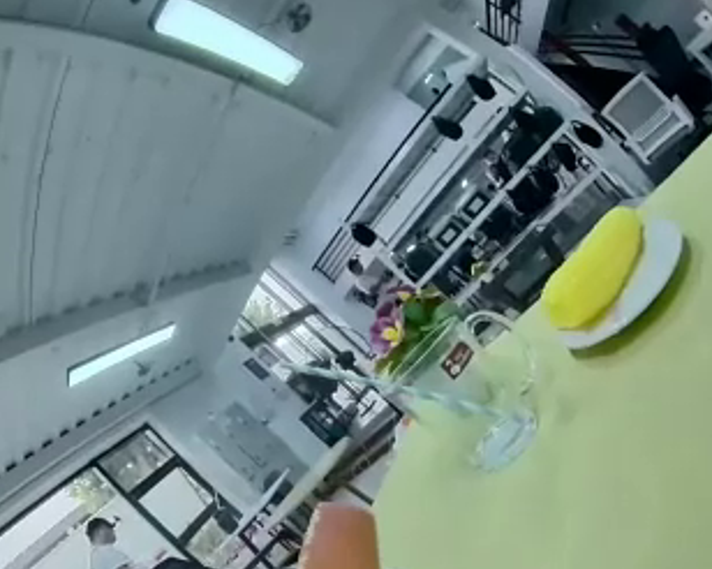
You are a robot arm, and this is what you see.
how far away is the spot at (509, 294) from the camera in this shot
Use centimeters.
Around 242.2 cm.
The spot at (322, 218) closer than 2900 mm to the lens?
No.
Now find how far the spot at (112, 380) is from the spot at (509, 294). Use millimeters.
Around 4075 mm.
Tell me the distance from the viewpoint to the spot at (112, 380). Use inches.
Around 132.3 in.
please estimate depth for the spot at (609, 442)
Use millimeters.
Around 154 mm.
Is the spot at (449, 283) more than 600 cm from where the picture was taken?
No.
